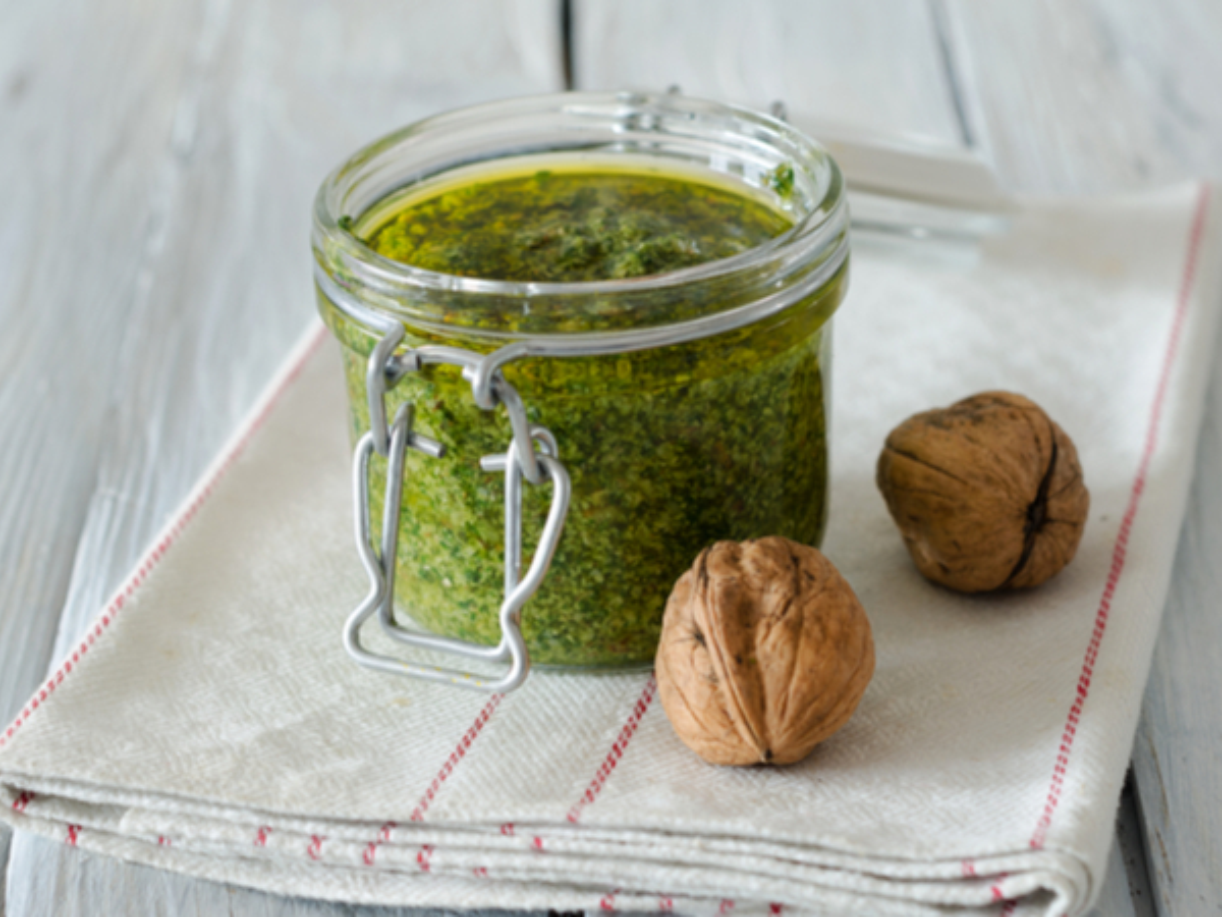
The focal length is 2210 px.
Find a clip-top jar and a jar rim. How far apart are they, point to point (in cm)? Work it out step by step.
Clip-top jar: at (573, 380), depth ≈ 37.4 cm
Jar rim: at (585, 133), depth ≈ 45.2 cm
Gap in the image plane ≈ 5.3 cm
Depth gap = 45.2 - 37.4 = 7.8 cm
Straight-line distance = √(gap in the image plane² + depth gap²) = √(5.3² + 7.8²) = 9.4 cm
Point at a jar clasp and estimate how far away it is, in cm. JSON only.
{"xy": [514, 465], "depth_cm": 36.7}
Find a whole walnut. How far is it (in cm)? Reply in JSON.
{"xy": [762, 653], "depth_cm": 36.5}
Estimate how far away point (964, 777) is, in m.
0.367
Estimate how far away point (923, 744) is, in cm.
37.6
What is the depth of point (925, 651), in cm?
40.1
